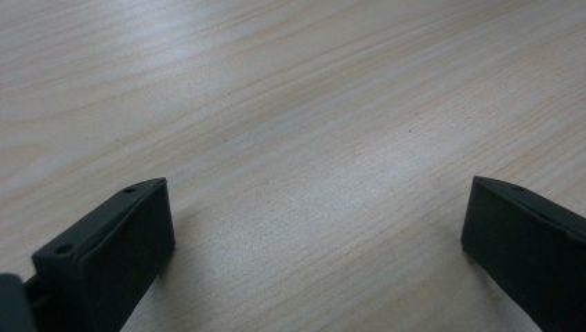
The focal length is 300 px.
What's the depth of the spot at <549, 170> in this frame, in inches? approx. 5.0 in
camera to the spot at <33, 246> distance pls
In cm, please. approx. 11.3 cm
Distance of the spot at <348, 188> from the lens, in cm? approx. 12.4 cm
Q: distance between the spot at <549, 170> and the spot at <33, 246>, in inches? approx. 8.3 in
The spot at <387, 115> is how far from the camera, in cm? approx. 14.1 cm
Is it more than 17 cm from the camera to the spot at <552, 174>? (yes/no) no
